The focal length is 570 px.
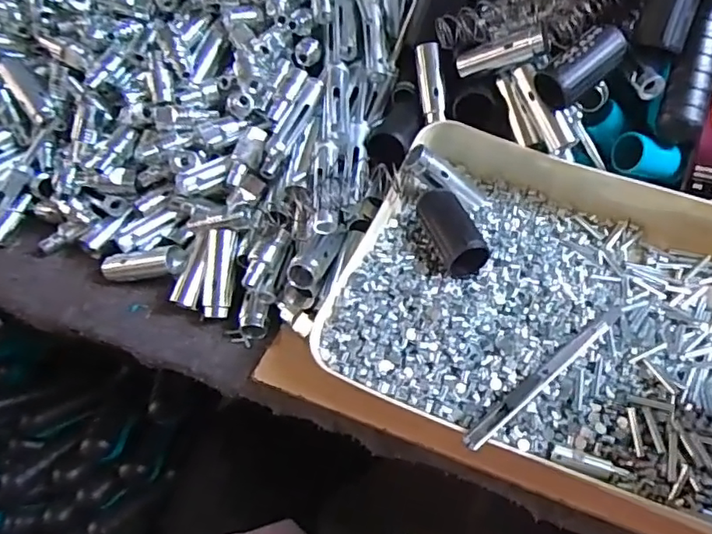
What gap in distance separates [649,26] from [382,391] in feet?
0.994

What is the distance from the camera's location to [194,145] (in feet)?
1.631

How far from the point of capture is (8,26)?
22.25 inches

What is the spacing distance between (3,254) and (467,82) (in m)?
0.444

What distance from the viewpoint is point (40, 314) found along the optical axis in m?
0.523

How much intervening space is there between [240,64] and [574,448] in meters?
0.393

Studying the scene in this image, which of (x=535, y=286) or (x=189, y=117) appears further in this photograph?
(x=189, y=117)

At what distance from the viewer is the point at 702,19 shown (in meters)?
0.368

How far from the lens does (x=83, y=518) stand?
0.680 m

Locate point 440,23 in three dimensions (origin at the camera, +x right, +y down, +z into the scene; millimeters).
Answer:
(63, -180, 409)

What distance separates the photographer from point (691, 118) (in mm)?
374

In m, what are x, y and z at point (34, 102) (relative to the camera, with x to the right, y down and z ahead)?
(-0.284, -0.148, 0.533)

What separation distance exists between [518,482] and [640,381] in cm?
10.1

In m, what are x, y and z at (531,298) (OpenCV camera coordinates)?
(0.124, 0.022, 0.392)

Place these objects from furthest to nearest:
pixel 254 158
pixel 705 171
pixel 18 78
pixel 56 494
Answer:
1. pixel 56 494
2. pixel 18 78
3. pixel 254 158
4. pixel 705 171

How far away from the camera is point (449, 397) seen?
356 mm

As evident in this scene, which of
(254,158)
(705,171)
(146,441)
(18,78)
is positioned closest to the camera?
(705,171)

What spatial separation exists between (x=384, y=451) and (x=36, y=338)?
1.711 feet

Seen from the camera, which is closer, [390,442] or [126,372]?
[390,442]

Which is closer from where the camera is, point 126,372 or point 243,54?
point 243,54

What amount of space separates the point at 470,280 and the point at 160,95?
30.9 cm

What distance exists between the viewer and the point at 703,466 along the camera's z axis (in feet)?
1.030

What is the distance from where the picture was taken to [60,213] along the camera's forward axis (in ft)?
1.779
